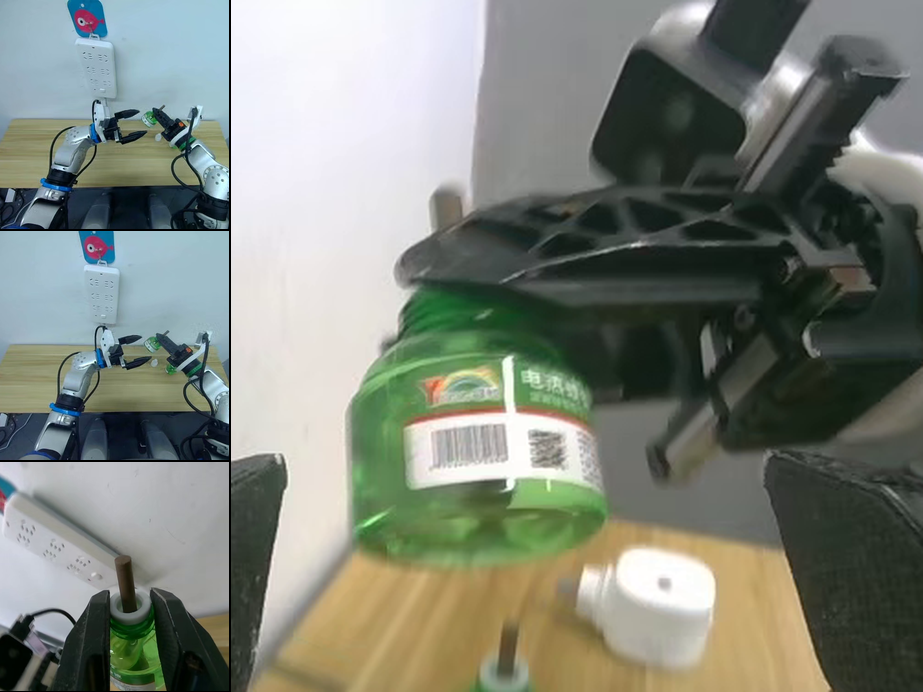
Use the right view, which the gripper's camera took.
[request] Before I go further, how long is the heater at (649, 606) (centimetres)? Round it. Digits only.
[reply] 9
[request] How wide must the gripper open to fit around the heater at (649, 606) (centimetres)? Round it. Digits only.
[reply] 6
